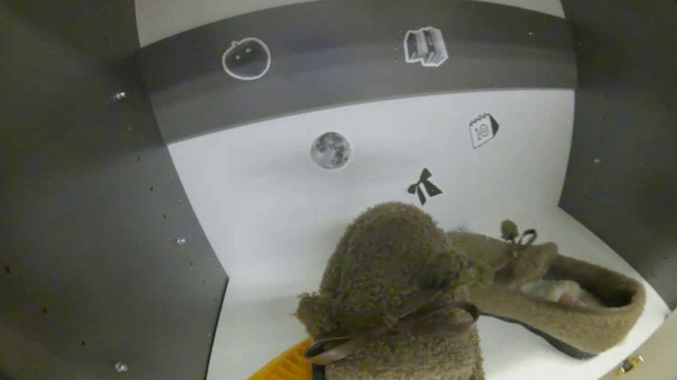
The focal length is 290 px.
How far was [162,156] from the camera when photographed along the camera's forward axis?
0.795 feet

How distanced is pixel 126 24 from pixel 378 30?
0.793ft

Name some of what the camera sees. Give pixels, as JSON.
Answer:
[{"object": "shoe cabinet", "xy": [43, 227]}]

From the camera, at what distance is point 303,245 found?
1.098 ft

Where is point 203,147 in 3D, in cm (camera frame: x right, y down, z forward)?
(-13.5, -5.0, 26.3)

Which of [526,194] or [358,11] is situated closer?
[358,11]

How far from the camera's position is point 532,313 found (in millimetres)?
183

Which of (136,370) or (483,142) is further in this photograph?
(483,142)

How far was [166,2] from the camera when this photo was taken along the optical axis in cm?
18.4

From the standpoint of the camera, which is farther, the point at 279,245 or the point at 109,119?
the point at 279,245

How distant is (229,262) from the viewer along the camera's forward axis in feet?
1.099

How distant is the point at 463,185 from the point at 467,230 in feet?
0.261

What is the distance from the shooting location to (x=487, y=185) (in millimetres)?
332

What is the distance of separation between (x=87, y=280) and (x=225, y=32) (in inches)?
10.01

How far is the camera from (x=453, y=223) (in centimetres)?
35.4

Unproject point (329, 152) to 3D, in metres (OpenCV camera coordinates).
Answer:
(-0.009, -0.043, 0.287)

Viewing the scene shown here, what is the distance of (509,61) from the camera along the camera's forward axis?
25.6 centimetres

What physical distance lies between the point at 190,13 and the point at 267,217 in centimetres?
26.2
